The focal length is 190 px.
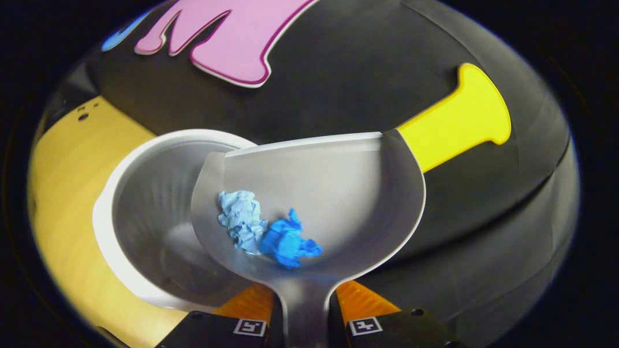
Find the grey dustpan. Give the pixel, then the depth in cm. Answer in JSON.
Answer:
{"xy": [335, 182], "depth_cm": 16.9}

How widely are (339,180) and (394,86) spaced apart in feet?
0.702

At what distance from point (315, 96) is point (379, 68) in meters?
0.116

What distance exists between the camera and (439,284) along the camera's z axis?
0.304 meters

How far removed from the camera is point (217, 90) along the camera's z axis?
0.912 feet

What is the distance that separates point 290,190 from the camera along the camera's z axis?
170 mm

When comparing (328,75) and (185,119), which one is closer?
(328,75)

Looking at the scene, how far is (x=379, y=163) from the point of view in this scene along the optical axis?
0.171m

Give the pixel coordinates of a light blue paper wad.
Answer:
(242,219)

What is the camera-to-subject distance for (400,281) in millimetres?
345

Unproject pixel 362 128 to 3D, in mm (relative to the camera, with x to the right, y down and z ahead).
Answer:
(94, -93, 309)

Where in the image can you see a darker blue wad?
(286, 242)

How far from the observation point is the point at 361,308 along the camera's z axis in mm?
74

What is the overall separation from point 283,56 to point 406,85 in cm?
19.8

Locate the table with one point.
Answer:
(63, 210)

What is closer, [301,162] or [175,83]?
[301,162]

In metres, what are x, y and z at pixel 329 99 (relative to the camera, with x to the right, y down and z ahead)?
(0.033, -0.139, 0.279)

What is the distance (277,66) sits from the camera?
0.802 ft

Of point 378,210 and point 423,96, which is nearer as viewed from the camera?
point 378,210

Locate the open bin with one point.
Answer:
[144,210]

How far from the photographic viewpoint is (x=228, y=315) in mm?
63

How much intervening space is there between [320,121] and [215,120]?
0.211 meters
